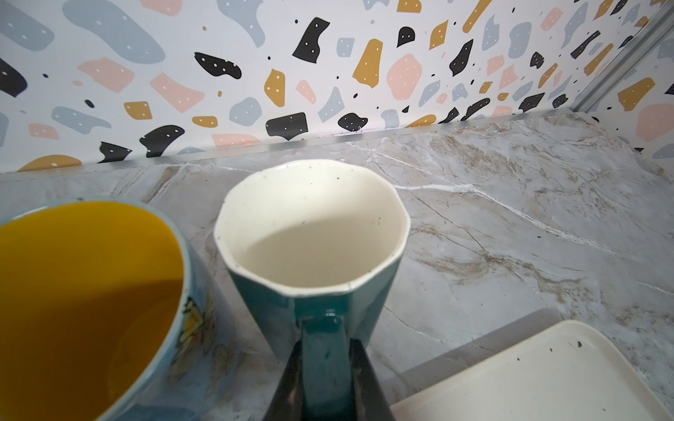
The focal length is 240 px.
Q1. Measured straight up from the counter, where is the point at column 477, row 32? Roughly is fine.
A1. 0.11 m

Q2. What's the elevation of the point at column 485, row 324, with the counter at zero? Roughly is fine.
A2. 0.00 m

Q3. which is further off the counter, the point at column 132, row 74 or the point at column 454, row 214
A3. the point at column 132, row 74

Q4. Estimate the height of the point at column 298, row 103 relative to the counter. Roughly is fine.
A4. 0.03 m

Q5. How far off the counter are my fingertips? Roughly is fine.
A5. 0.10 m

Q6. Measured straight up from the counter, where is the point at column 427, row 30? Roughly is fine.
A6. 0.11 m

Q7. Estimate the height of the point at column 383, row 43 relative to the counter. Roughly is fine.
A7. 0.10 m

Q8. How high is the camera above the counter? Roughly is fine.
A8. 0.21 m

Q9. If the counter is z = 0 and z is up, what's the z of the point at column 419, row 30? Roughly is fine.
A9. 0.11 m

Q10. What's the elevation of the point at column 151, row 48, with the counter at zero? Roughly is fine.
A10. 0.09 m

